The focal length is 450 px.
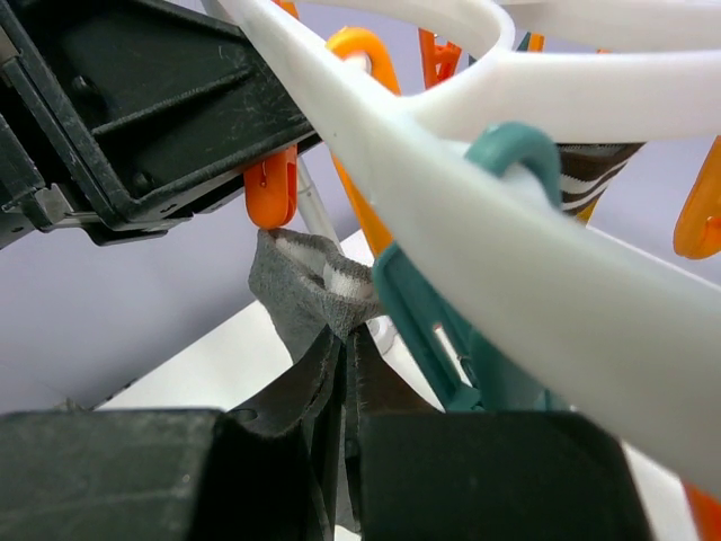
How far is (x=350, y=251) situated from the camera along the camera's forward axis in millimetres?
694

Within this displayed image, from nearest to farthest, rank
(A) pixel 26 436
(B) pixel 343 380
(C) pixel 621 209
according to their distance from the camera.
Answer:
(A) pixel 26 436, (B) pixel 343 380, (C) pixel 621 209

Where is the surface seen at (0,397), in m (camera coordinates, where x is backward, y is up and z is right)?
(-0.596, -0.167, -0.491)

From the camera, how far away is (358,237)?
0.714 m

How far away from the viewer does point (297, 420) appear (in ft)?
0.230

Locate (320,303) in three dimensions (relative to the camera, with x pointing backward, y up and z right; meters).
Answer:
(-0.139, -0.009, -0.013)

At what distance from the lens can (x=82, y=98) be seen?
12.1 cm

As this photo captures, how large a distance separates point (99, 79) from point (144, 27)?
0.064 feet

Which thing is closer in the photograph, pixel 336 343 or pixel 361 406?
pixel 361 406

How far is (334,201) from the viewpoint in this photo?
0.720 metres

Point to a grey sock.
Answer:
(299, 287)

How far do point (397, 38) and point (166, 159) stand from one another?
23.93 inches

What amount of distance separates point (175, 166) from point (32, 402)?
26.68 inches

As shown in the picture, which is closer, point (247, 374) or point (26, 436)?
point (26, 436)

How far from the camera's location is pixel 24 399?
615mm

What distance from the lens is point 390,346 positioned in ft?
1.819

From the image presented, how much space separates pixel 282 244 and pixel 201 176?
40mm

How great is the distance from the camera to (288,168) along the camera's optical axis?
14.9 centimetres
